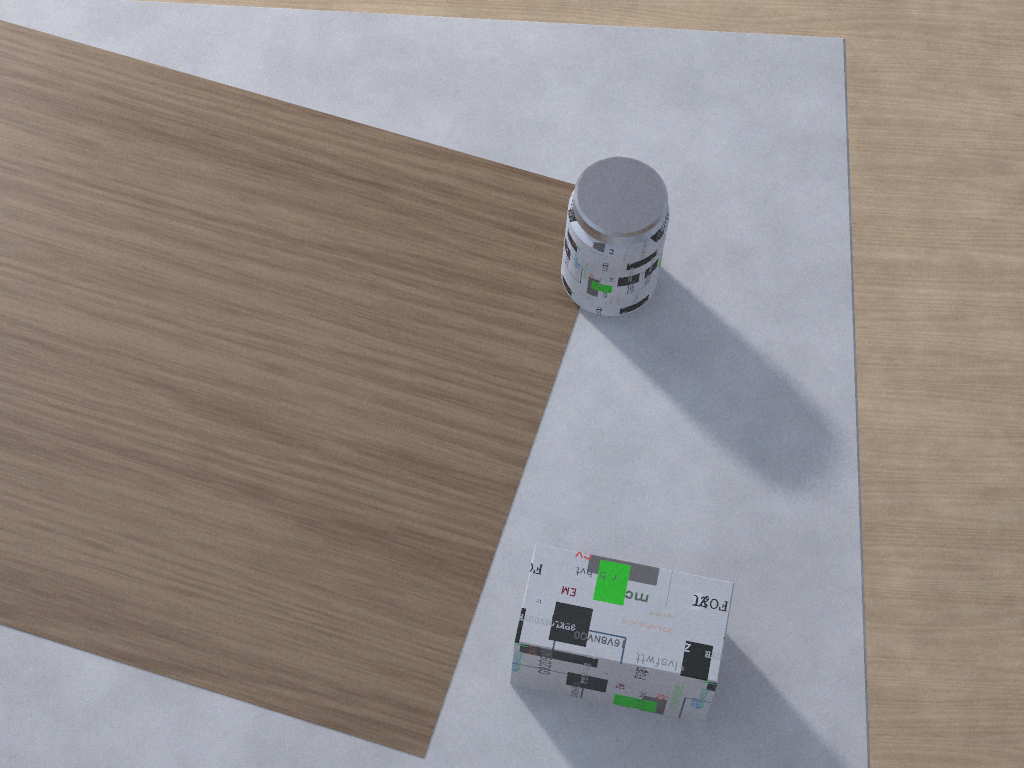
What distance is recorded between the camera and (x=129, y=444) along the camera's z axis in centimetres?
150.7

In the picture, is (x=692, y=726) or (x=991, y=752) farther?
(x=991, y=752)

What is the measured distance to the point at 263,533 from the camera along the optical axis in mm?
1482

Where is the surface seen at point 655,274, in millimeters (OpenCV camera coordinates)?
(95, -72, 1539)

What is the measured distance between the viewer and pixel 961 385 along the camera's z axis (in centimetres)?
232.5

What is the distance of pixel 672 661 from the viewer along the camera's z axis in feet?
4.513

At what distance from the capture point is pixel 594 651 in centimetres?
137.7

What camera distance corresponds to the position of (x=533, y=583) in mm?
1395

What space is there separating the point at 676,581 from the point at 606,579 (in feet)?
0.138

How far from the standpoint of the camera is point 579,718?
143.5cm

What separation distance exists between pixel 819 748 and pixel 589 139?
0.461 metres

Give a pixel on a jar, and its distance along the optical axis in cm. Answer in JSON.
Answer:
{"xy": [615, 236], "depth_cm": 147.1}

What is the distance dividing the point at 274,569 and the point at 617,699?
0.232m

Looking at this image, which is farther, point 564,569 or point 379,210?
point 379,210

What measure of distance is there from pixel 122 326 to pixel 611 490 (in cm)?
34.2

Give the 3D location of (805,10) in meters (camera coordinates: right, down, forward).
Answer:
(0.318, -0.405, 2.528)

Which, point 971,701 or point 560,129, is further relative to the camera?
point 971,701

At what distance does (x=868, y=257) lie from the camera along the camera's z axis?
7.836 ft
